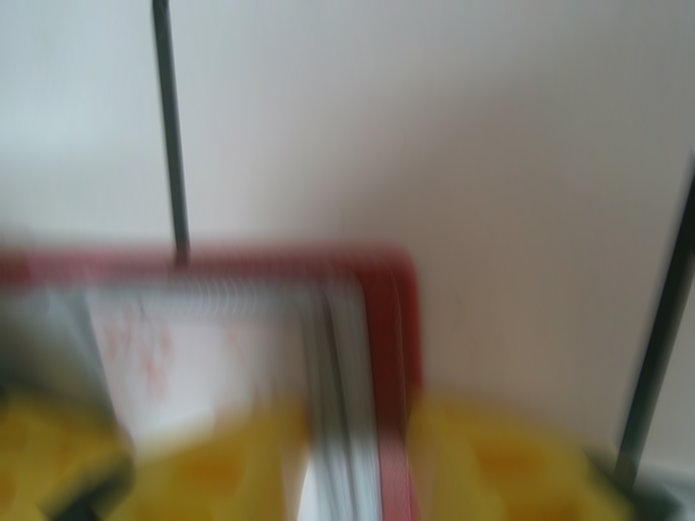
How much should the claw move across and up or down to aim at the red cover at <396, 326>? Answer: Right by 0.8cm, up by 2.2cm
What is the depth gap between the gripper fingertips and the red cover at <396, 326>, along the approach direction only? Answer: 0.6cm
